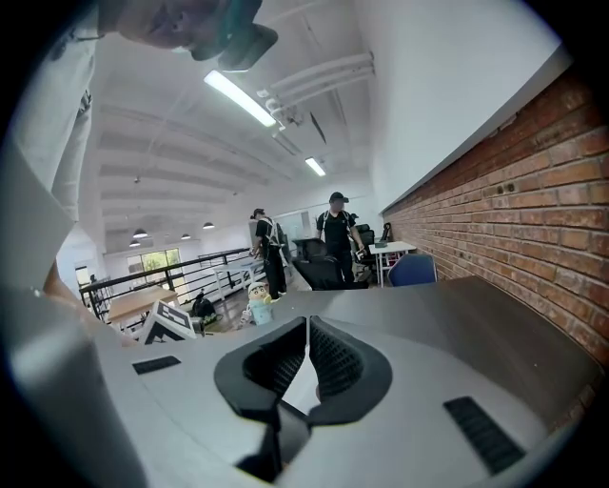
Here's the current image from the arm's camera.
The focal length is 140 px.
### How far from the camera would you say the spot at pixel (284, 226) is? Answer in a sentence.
That's 5.61 meters.

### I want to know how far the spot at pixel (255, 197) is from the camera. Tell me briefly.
5.75 meters.

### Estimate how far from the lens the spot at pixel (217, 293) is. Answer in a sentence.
I'd say 3.25 meters.

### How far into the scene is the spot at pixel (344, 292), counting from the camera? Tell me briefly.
Somewhere near 0.83 meters.

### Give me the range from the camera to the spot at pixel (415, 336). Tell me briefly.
Approximately 0.36 meters.

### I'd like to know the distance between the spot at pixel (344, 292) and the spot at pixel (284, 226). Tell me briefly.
Around 5.03 meters.

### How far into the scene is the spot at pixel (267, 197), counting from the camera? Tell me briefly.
5.63 meters or so.

